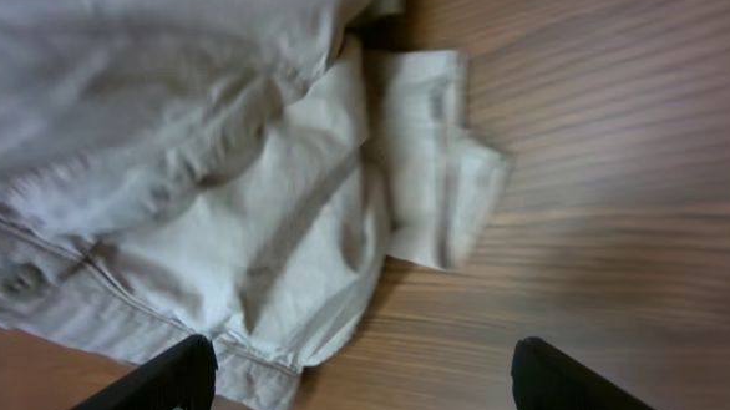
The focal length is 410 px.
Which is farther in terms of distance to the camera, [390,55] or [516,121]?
[390,55]

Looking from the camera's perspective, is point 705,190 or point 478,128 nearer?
point 705,190

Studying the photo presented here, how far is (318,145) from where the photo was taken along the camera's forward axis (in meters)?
0.26

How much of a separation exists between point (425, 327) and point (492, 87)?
0.592 ft

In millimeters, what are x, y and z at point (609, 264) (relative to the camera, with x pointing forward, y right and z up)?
(247, 150, -37)

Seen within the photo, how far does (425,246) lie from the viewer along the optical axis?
305 mm

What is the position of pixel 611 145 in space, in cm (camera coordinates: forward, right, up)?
(24.5, 14.9, 3.6)

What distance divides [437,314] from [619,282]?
121 millimetres

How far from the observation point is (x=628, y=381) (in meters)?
0.24

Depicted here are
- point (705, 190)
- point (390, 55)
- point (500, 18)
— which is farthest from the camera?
point (390, 55)

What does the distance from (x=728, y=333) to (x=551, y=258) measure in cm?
9.6

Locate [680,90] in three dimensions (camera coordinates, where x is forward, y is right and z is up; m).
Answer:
(0.228, 0.179, 0.065)

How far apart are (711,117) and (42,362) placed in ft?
2.75

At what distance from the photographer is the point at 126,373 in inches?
19.63

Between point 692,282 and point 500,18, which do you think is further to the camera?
point 500,18

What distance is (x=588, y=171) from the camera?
251 mm

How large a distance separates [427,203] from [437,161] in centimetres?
3.2

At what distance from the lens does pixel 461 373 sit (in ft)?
0.96

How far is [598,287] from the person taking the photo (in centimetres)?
25.0

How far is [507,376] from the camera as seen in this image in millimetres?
278

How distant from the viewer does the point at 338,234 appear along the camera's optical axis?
0.27 metres

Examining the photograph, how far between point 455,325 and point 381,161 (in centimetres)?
13.6

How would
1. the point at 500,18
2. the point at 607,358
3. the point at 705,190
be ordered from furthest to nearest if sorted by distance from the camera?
the point at 500,18 > the point at 607,358 > the point at 705,190
